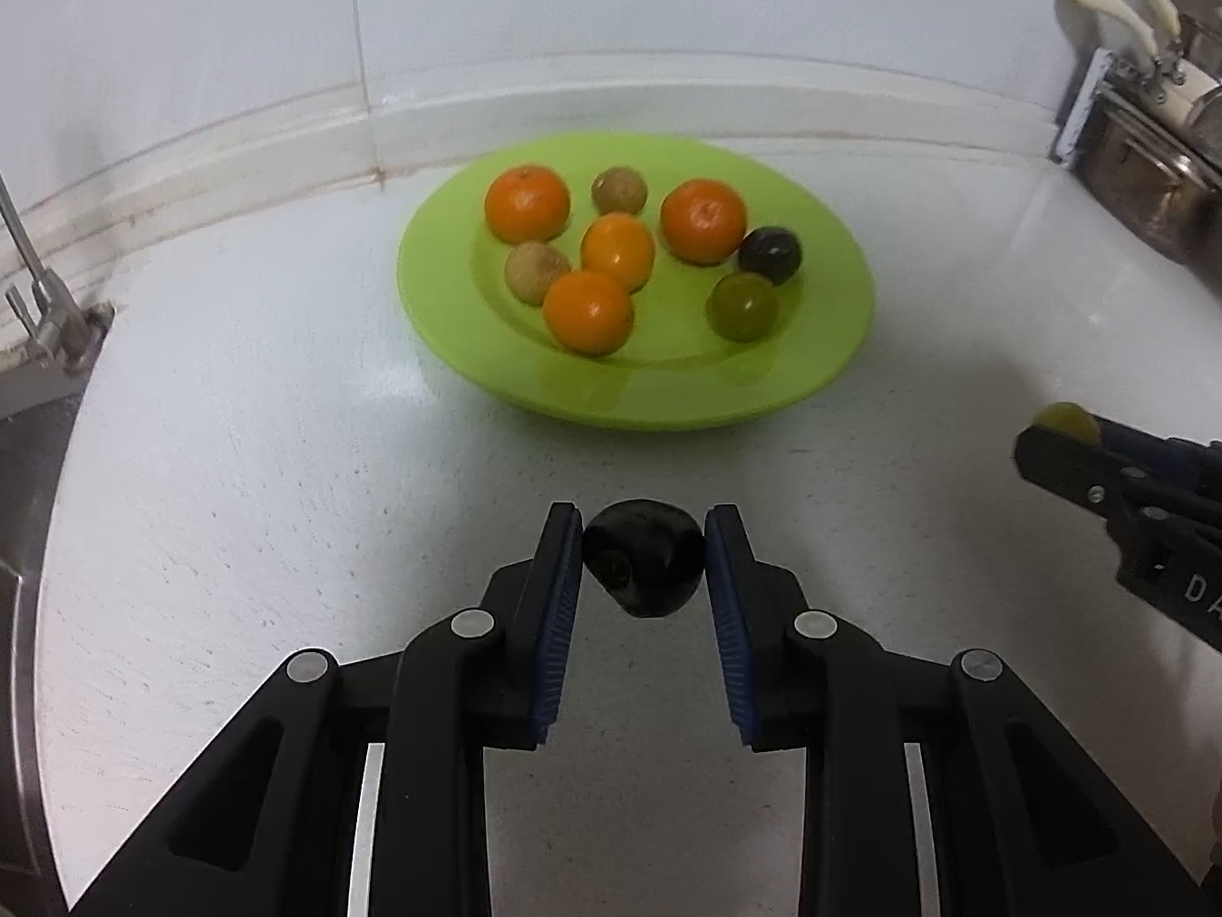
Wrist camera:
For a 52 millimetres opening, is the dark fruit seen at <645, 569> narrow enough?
Yes
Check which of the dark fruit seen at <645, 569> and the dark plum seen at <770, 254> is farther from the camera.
The dark plum
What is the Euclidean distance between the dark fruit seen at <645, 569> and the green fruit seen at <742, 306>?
131 millimetres
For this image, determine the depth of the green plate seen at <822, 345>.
215 millimetres
